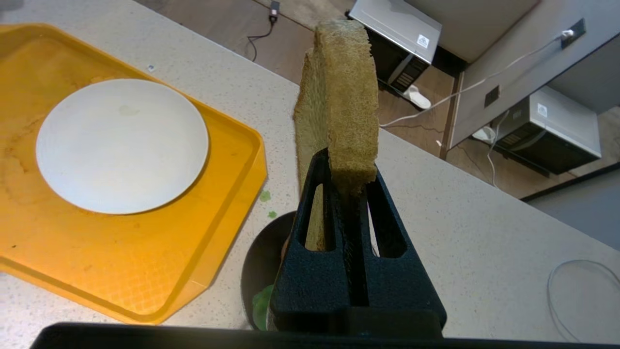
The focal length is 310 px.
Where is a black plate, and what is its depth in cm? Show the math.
Position in the image: (261, 264)
Endpoints: (245, 313), (276, 218)
Span in the image = sqrt((276 - 245)^2 + (313 - 218)^2) = 100 px
True span: about 12.8 cm
Depth = focal length * true span / span in the image = 310 * 12.8 / 100 = 39.7 cm
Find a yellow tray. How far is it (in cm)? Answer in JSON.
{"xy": [130, 264], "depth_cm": 38.1}
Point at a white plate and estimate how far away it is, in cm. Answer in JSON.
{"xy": [123, 137], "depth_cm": 42.4}
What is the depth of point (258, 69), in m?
0.544
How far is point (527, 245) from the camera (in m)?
0.583
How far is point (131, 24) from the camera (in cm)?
50.3
